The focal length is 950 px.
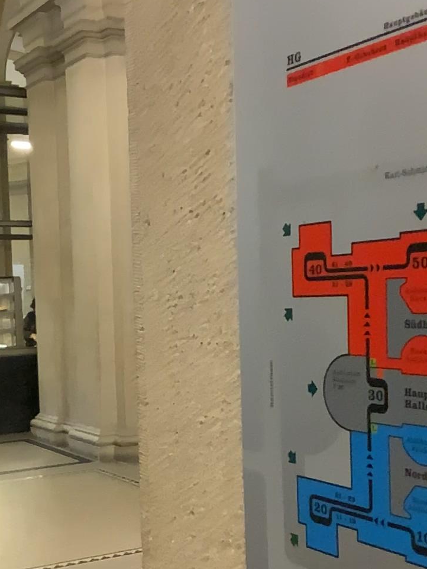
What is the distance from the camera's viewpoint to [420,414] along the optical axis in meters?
0.62

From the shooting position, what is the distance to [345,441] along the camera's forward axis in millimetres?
680

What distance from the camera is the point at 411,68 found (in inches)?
24.5

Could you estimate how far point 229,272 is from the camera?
809mm

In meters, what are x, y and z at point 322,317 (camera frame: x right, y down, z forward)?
(0.08, 0.02, 0.70)

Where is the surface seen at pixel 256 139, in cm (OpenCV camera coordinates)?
(3, -11, 76)

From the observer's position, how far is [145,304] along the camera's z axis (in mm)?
931

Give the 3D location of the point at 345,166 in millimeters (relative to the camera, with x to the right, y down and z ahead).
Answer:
(92, -82, 677)

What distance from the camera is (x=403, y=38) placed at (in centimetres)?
63

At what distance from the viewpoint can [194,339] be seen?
0.87 meters

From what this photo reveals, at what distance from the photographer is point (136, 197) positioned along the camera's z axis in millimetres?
940

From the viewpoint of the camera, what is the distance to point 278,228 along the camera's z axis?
0.74 meters
